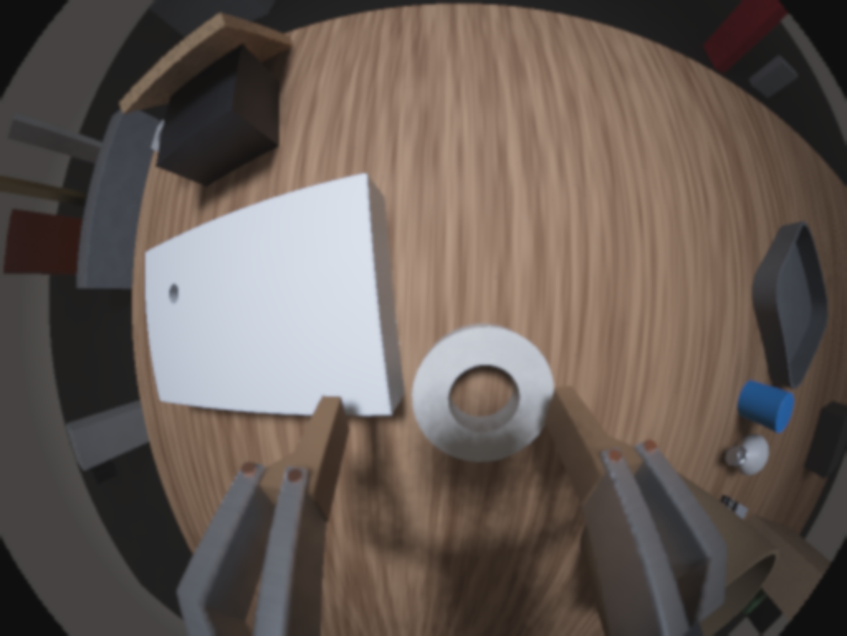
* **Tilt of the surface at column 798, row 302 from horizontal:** 0°
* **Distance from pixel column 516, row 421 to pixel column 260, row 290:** 5.1 inches
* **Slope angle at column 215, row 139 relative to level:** 90°
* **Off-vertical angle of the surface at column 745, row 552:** 0°
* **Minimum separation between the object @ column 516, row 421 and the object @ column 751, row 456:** 6.5 inches
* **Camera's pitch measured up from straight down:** 8°
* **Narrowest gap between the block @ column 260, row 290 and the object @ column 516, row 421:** 0.3 inches
